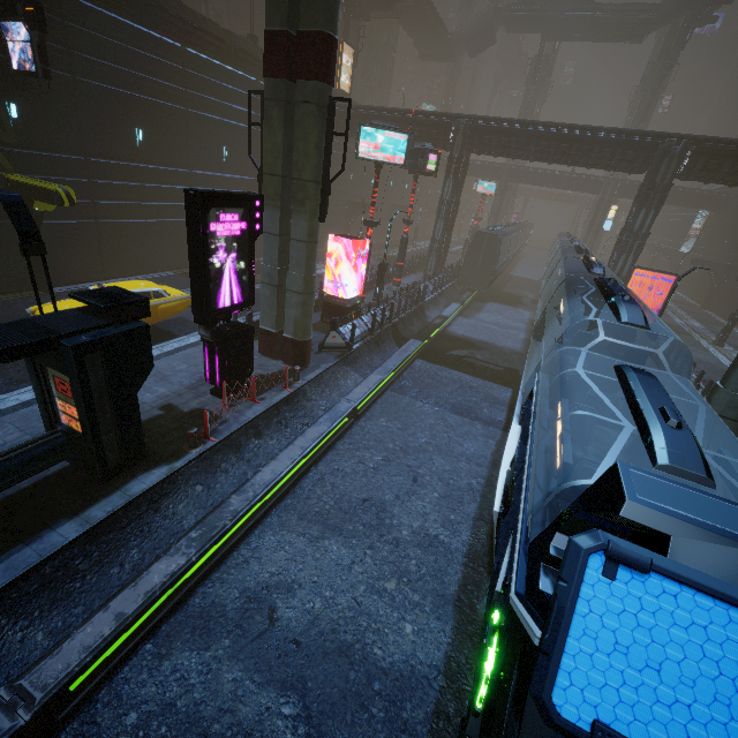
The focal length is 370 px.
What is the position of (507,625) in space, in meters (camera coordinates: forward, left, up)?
(3.73, -1.41, -2.60)

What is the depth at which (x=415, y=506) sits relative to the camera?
10445 millimetres

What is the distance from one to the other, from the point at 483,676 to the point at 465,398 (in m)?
13.2

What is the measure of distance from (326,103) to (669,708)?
43.8 ft

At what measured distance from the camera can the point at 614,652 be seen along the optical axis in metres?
2.54

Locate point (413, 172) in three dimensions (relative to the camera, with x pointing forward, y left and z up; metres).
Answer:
(24.75, -2.98, 13.19)

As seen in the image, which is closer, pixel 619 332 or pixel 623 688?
pixel 623 688

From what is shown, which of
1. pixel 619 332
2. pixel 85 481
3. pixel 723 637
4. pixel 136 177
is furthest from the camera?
pixel 136 177

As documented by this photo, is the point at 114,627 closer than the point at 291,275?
Yes

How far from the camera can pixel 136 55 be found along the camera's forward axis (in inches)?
716

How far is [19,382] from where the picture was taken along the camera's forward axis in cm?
1104

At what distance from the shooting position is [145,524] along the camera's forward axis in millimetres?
8117

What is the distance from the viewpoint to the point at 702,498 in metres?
3.18

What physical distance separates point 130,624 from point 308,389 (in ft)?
27.6

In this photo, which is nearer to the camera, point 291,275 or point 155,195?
point 291,275

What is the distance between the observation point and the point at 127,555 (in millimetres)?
7633

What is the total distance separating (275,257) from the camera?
13.1 m

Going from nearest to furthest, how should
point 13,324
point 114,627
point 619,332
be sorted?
point 114,627
point 13,324
point 619,332

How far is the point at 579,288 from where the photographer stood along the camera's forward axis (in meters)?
13.9

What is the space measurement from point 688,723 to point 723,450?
452 cm

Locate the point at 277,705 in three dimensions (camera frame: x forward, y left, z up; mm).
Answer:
(6133, 1524, -5587)

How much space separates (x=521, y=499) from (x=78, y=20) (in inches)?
972

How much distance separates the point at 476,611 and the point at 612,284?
9570 millimetres
